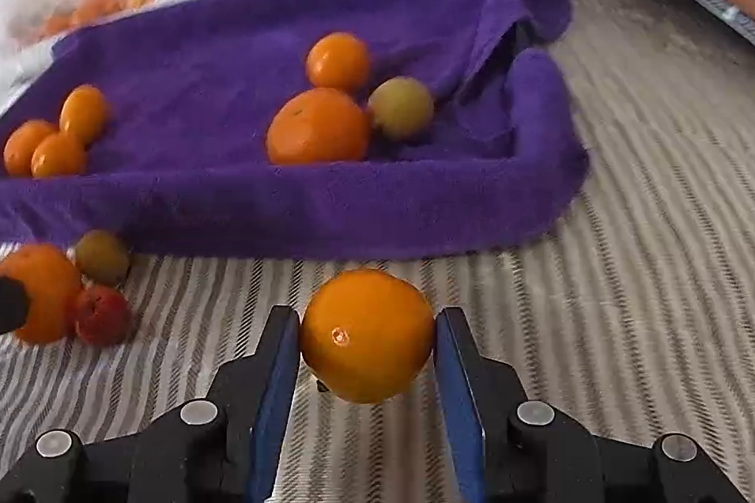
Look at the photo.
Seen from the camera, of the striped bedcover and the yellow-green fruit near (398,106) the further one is the yellow-green fruit.
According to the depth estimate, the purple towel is 299 mm from the camera.
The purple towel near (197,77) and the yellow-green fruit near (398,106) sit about 168 mm from each other.
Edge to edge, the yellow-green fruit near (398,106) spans 26 mm.
